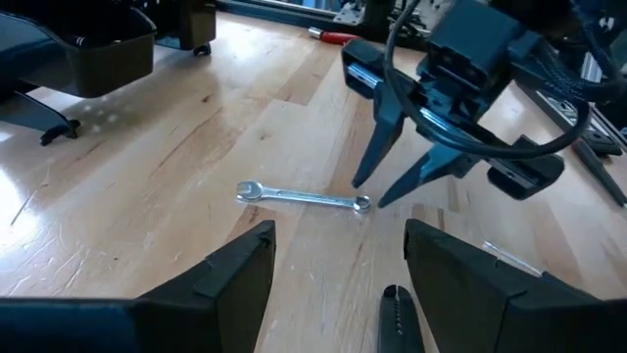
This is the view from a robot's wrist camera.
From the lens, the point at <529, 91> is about 49.9 cm away.
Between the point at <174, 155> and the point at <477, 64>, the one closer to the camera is the point at <477, 64>.
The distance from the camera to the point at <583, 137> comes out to 38.6 cm.
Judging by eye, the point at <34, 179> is 24.4 cm from the camera.
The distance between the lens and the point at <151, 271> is 19.8 cm.
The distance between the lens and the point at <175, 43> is 39.8 cm.
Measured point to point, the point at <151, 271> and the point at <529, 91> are 57.0 cm apart.
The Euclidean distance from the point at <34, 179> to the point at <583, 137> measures 56.8 cm.
